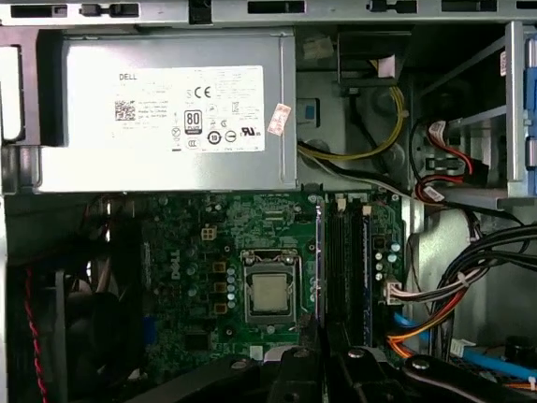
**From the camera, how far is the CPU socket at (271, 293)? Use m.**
0.323 m

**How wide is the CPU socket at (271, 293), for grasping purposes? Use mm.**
45 mm

